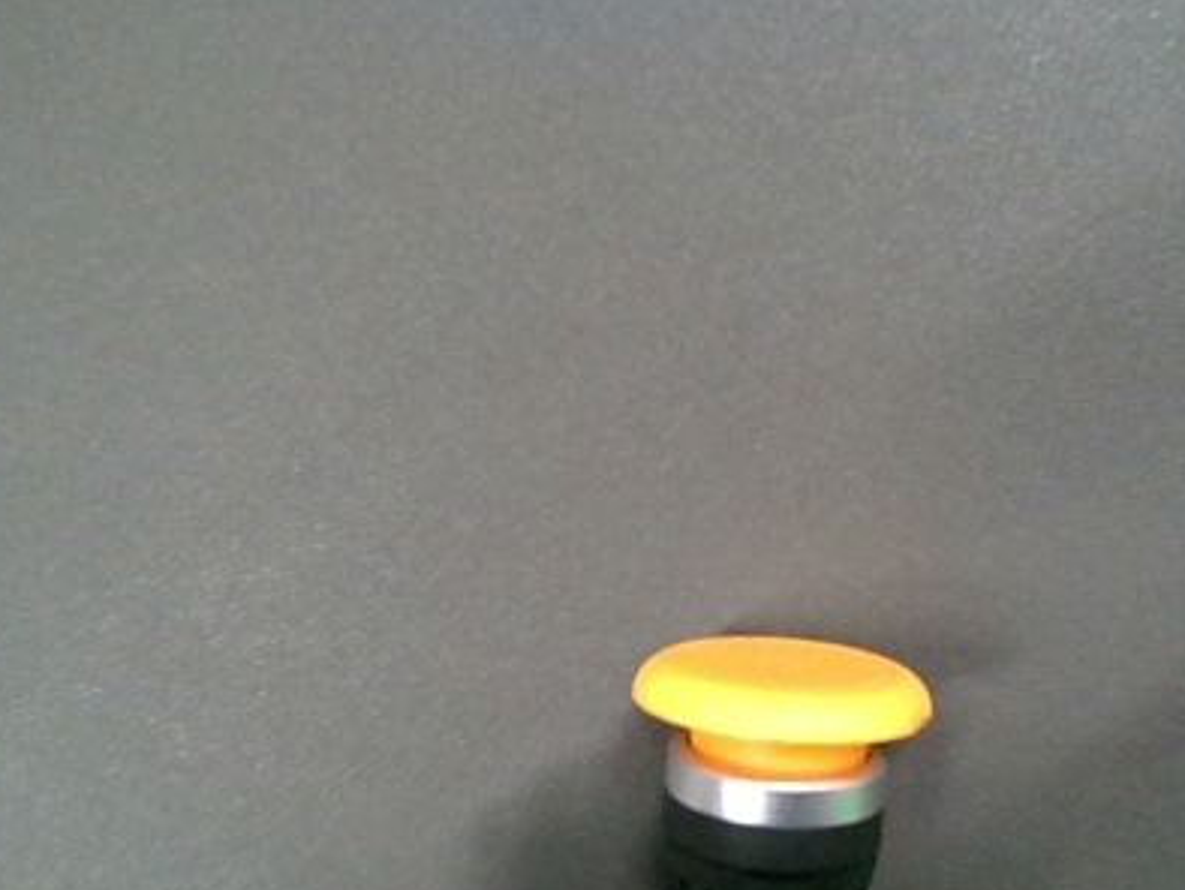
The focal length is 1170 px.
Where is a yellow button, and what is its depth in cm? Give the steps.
Pixel: (762, 705)
Edges: (635, 700), (929, 715)
Apparent span = √((929 - 635)² + (715 - 700)²) = 294 px
Actual span ≈ 3.8 cm
Distance = focal length × actual span / apparent span = 1170 × 3.8 / 294 = 15.1 cm
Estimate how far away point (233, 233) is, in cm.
17.9
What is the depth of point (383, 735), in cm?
18.1
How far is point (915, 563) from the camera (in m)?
0.17
